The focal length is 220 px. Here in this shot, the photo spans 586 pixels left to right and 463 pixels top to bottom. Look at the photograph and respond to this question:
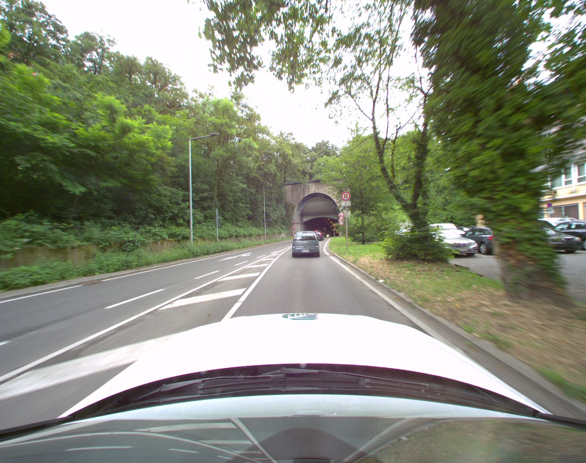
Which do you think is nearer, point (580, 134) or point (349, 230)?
point (580, 134)

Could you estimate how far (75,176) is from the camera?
1025cm

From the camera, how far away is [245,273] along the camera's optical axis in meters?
8.51

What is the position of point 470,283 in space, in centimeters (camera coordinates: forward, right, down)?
(490, 388, 118)

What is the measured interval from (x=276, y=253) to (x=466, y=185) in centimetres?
1302

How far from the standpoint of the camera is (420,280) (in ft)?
18.0

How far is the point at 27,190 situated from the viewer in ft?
30.2

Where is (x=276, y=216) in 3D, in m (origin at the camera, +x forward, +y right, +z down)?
(36.77, -3.50, -2.35)

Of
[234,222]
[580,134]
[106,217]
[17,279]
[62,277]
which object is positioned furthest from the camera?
[234,222]

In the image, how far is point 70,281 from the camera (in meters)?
7.61

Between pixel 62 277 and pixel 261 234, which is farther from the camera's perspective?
pixel 261 234

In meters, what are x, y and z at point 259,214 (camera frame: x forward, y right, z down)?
(31.44, -5.43, -2.25)

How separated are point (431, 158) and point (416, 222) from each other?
15.6 feet

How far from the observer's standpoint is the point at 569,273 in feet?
21.3

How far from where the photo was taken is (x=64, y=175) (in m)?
9.40

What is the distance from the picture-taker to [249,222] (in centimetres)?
3150

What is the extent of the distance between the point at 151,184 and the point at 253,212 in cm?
2285

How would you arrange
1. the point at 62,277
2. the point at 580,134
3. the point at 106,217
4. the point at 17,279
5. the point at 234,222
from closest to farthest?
the point at 580,134 → the point at 17,279 → the point at 62,277 → the point at 106,217 → the point at 234,222

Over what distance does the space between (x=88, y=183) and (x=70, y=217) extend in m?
1.88

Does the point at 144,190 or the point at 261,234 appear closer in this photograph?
the point at 144,190

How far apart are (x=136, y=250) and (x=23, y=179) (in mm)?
4909

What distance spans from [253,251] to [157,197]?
7721 mm

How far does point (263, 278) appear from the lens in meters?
7.46
